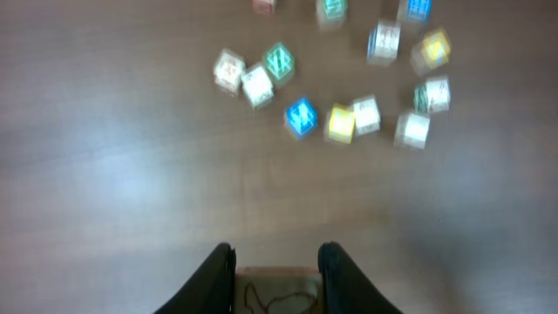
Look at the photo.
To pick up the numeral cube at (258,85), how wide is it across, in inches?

1.3

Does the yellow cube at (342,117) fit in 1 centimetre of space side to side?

no

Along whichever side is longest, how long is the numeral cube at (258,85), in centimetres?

5.0

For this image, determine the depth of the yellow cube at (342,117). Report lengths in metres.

0.347

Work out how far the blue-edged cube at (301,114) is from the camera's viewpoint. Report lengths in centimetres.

34.5

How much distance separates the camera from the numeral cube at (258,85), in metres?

0.342

